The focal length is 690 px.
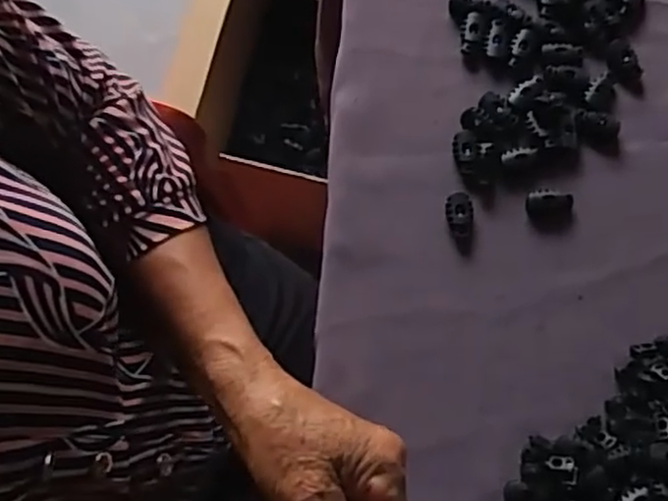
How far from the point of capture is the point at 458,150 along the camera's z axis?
43.8 centimetres

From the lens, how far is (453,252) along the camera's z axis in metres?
0.427

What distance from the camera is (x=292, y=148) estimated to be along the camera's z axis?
0.999 m

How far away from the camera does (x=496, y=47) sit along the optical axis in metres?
0.453

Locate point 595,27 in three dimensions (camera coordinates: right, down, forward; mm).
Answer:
(174, -148, 452)

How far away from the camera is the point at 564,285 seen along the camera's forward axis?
1.383ft

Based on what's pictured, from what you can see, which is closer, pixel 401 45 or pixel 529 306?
pixel 529 306

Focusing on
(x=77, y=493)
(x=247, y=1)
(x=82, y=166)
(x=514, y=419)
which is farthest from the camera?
(x=247, y=1)

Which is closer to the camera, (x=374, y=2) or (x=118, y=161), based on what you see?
(x=118, y=161)

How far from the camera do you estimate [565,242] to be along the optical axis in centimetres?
42.7

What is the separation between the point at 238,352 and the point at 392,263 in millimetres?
135

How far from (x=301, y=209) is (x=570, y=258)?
42.9 cm

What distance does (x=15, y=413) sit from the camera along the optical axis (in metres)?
0.263

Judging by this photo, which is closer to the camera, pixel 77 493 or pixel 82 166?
pixel 77 493

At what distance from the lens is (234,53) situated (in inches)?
39.29

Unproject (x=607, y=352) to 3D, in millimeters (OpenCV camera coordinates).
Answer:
(165, 61, 410)

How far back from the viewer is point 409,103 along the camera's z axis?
45.9cm

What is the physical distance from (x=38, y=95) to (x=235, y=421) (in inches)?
6.95

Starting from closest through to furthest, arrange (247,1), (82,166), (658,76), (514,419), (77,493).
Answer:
(77,493) → (82,166) → (514,419) → (658,76) → (247,1)

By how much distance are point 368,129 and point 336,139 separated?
0.075ft

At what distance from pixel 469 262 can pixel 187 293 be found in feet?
0.581

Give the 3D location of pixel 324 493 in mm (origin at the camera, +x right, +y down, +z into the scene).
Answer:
(-4, 107, 304)

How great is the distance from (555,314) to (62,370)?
279mm
